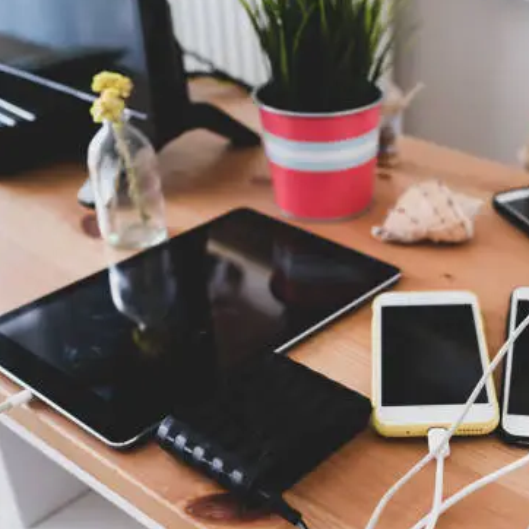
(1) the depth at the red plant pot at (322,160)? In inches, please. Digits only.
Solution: 38.6
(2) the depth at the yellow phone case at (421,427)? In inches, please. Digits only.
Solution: 30.8
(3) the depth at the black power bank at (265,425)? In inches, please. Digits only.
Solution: 30.0
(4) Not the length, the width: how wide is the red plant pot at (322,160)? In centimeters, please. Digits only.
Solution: 11.2
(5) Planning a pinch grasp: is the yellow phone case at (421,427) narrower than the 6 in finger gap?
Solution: yes
